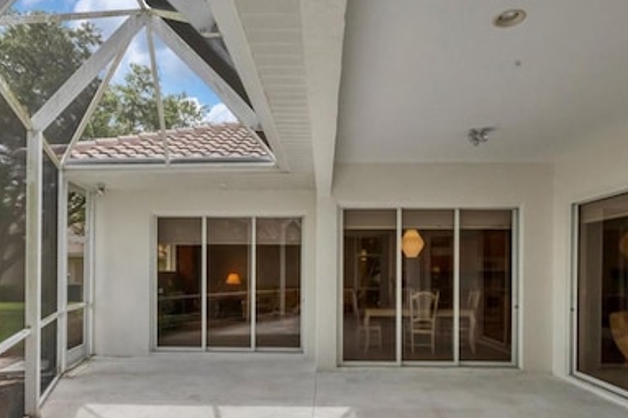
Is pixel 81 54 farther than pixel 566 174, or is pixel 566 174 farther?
pixel 566 174

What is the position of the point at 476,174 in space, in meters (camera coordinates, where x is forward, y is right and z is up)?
(6.32, 2.33, 0.45)

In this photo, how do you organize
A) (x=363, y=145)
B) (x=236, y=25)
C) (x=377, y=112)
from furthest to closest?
1. (x=363, y=145)
2. (x=377, y=112)
3. (x=236, y=25)

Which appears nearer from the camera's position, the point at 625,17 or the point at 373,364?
the point at 625,17

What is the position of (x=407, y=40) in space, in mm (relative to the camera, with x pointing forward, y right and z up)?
(3049, 625, 1110)

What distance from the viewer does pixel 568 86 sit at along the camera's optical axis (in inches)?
150

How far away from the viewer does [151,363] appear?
6.23 m

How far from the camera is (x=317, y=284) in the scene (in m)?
6.40

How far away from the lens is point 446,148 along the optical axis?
18.5 ft

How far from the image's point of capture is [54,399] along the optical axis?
451 centimetres

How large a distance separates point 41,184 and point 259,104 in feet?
8.12

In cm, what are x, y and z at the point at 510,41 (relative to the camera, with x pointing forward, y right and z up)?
(308, 133, 111)

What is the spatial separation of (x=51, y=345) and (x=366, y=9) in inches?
197

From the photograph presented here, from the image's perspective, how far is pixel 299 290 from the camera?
23.3ft

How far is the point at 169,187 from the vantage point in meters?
6.94

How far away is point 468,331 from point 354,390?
2.19 meters

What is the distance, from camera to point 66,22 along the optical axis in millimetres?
3560

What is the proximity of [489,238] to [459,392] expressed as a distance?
7.87ft

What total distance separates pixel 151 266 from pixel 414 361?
4.43 meters

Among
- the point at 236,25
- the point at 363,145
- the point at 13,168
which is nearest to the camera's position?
the point at 236,25

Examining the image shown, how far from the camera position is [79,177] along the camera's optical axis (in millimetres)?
6051

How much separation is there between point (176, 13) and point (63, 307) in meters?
3.93

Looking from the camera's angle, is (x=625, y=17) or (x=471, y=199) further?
(x=471, y=199)
